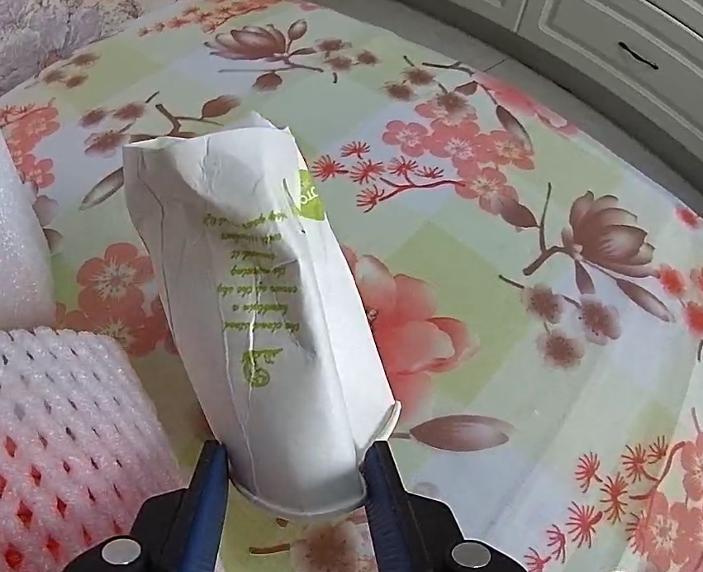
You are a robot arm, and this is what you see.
Camera distance of the spot at (x=164, y=217)?
Options: 4.0 inches | 2.5 inches

4.0 inches

How much farther away does the spot at (x=7, y=83) sit than the spot at (x=189, y=453)?
Options: 7.0 inches | 11.0 inches

11.0 inches

From this vantage point, how far off is the spot at (x=40, y=444)?
Options: 7.4 inches | 3.5 inches | 15.6 inches | 1.7 inches

3.5 inches

how far is it the spot at (x=237, y=26) to the spot at (x=40, y=444)
Options: 10.9 inches | 5.2 inches | 2.5 inches

10.9 inches

How far do you reckon the spot at (x=451, y=135) is from the spot at (x=164, y=217)?
Options: 6.9 inches | 3.6 inches

6.9 inches

What is the depth value of the spot at (x=451, y=135)?
Options: 33.5 inches | 14.4 inches | 9.4 inches | 22.0 inches

9.4 inches

What's the distance from my viewpoint to the spot at (x=237, y=26)?
Options: 11.2 inches | 3.7 inches | 6.4 inches | 19.7 inches

11.2 inches

What's the distance to the spot at (x=100, y=83) from the camera position?
Options: 9.7 inches | 5.2 inches

9.7 inches

